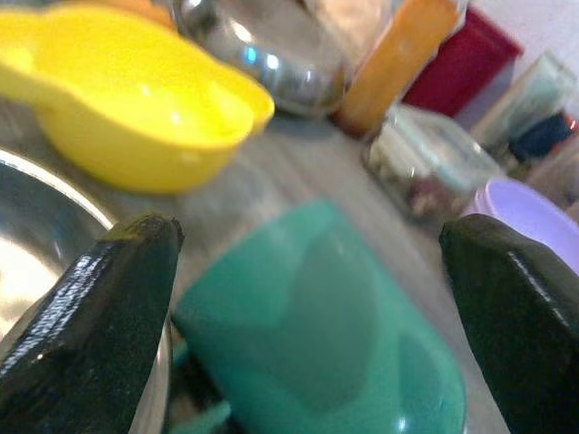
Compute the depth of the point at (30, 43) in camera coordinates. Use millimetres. About 175 mm
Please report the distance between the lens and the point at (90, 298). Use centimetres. About 6.2 cm
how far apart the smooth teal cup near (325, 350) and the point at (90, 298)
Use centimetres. About 8.4 cm
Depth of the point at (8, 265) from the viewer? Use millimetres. About 144 mm
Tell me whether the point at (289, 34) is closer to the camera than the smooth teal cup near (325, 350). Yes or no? No
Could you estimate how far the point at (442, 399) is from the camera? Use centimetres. About 12.7 cm
